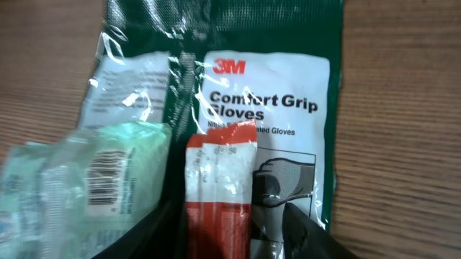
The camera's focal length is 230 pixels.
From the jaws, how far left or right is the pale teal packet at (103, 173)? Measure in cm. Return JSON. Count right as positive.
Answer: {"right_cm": -5.1}
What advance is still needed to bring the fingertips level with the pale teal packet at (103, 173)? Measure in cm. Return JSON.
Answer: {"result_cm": 0.7}
